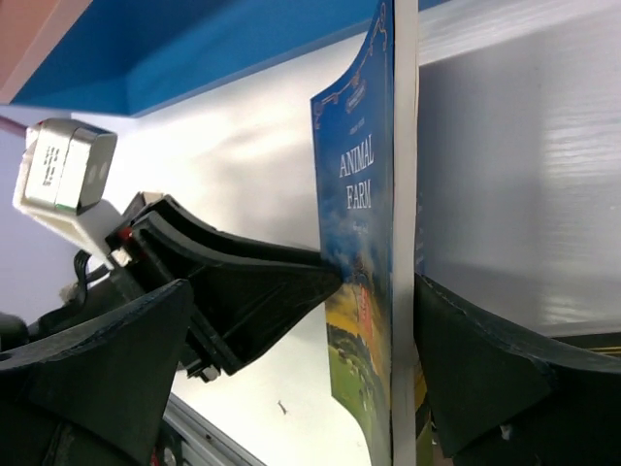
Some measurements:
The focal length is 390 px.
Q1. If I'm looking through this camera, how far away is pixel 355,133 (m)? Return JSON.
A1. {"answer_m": 0.173}

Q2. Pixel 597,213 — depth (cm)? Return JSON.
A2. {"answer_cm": 15.5}

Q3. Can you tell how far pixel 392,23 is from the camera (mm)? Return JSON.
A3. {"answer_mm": 110}

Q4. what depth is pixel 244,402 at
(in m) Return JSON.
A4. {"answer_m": 0.377}

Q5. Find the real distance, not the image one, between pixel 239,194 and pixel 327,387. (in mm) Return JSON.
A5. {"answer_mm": 177}

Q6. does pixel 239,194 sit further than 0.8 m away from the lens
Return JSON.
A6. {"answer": false}

